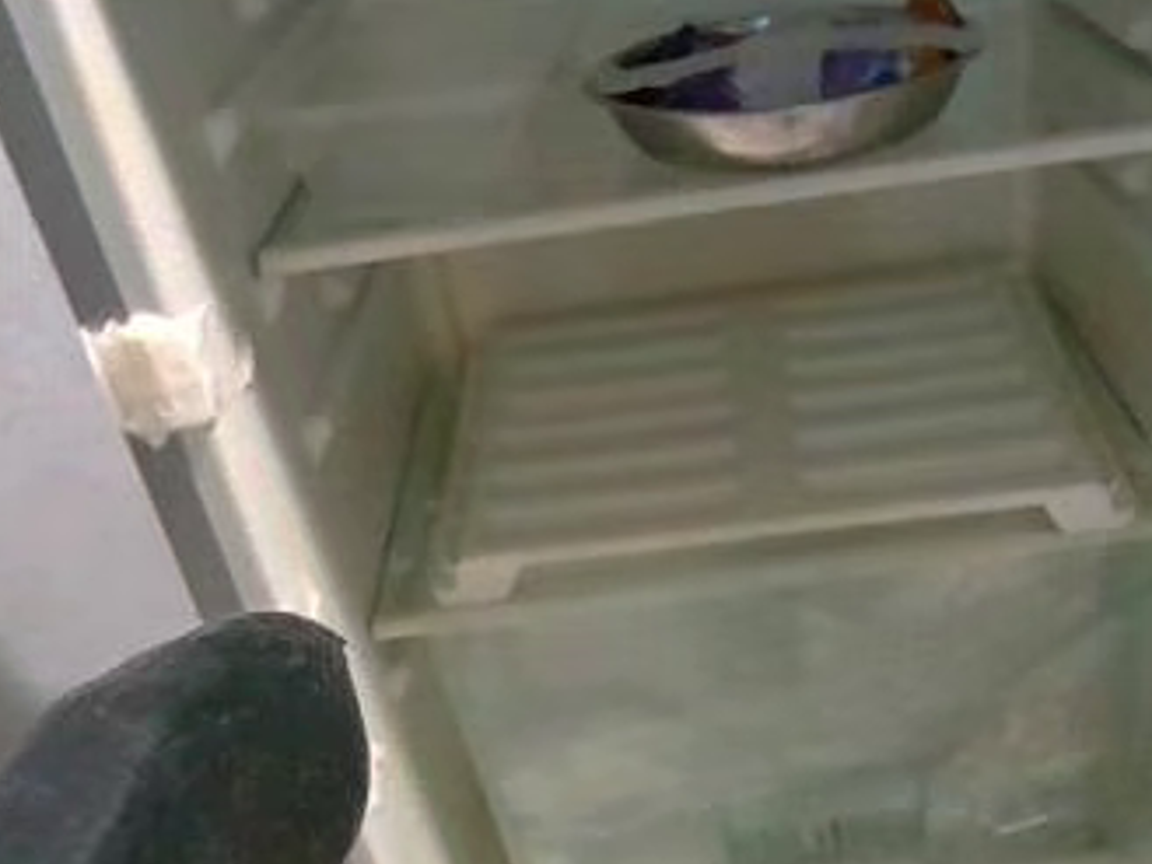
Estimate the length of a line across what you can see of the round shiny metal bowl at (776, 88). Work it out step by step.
True size ≈ 14.6 cm
Opposite edges: (613, 120), (977, 50)
Apparent size = √((977 - 613)² + (120 - 50)²) = 371 px
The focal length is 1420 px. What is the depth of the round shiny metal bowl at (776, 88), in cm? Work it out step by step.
Distance from the camera = focal length × true size / apparent size = 1420 × 14.6 / 371 = 55.9 cm
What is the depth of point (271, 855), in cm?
8.7
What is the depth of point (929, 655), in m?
0.693
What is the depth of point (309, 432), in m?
0.590
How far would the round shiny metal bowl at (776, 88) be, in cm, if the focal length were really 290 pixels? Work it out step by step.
Distance from the camera = focal length × true size / apparent size = 290 × 14.6 / 371 = 11.4 cm
